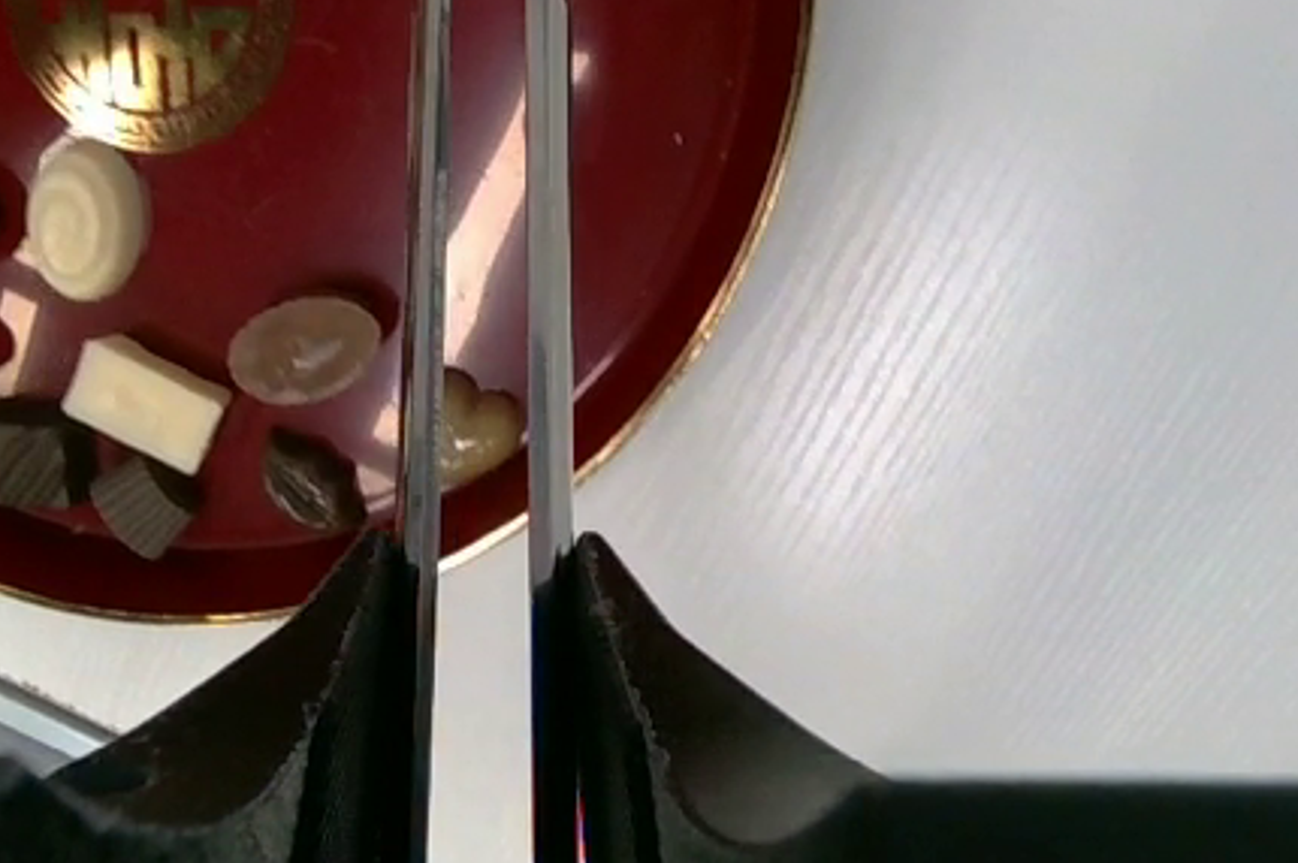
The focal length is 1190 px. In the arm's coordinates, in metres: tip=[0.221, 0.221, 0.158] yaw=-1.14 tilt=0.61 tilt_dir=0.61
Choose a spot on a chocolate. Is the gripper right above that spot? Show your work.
Chocolate: at (149, 502)
Where the gripper would land: (566, 321)
Gap right in the image ≈ -0.103 m
Gap up in the image ≈ -0.047 m
Image right, in the arm's axes = (cos(yaw), sin(yaw)) = (cos(-1.14), sin(-1.14)) = (0.418, -0.909)
Image up, in the arm's axes = (-sin(yaw), cos(yaw)) = (0.909, 0.418)
Move = gap right · image right + gap up · image up = -0.103 · (0.418, -0.909) + (-0.047) · (0.909, 0.418) = (-0.086, 0.074) m
Goal = tip + move = (0.221, 0.221) + (-0.086, 0.074) = (0.135, 0.295) m
Distance to move = √((-0.086)² + 0.074²) = 0.113 m
Lined up (within 0.02 m)? 0.113 ≥ 0.02, so no
